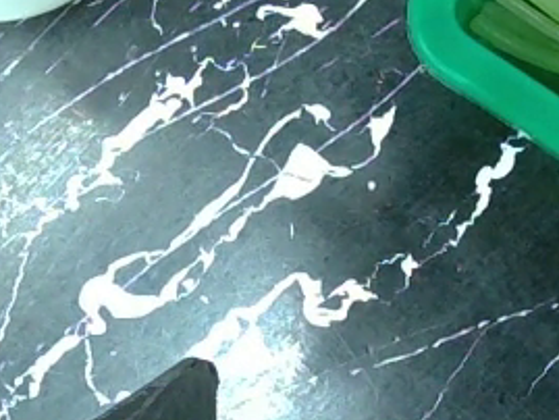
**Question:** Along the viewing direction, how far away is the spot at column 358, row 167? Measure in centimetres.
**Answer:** 26.3 cm

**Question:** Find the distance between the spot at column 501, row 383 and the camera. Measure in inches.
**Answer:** 10.1 in

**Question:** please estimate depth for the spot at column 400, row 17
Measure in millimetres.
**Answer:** 261 mm

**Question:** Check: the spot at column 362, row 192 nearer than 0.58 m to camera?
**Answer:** yes

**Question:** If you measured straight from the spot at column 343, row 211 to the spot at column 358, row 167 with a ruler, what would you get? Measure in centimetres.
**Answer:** 1.5 cm

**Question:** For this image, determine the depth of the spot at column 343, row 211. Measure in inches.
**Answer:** 10.4 in

